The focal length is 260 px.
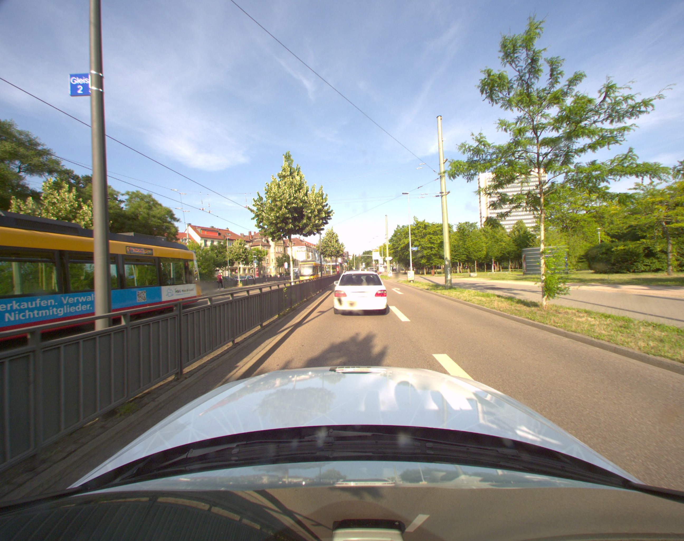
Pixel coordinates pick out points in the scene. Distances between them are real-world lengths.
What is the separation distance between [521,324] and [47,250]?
13.0 m

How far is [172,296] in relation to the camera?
11.7 m

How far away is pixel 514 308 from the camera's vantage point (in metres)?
8.12

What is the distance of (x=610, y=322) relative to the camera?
5842 mm

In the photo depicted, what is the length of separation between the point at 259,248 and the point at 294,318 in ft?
243

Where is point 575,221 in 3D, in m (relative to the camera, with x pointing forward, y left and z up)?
(36.52, -32.70, 6.68)

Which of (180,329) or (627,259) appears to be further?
(627,259)

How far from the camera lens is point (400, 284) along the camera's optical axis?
24.6 metres

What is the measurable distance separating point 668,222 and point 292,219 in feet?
78.7

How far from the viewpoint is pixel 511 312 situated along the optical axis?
24.8 feet

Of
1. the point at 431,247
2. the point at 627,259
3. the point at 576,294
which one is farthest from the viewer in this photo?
the point at 431,247

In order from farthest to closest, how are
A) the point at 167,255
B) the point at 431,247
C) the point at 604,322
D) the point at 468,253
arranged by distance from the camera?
1. the point at 468,253
2. the point at 431,247
3. the point at 167,255
4. the point at 604,322

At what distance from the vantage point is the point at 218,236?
7866 centimetres

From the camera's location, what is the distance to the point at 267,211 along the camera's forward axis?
10686 mm

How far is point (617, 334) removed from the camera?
5.02 meters

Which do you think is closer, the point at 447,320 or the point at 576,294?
the point at 447,320

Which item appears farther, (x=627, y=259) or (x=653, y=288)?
(x=627, y=259)

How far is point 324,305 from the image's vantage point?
35.9 feet

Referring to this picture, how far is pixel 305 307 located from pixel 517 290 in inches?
415

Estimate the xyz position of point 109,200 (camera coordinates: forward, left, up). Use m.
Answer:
(2.47, 2.28, 0.65)

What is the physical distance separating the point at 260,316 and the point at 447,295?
9.81 metres

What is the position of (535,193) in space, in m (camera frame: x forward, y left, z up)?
(7.95, -5.87, 2.31)

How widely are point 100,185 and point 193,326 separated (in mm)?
1942
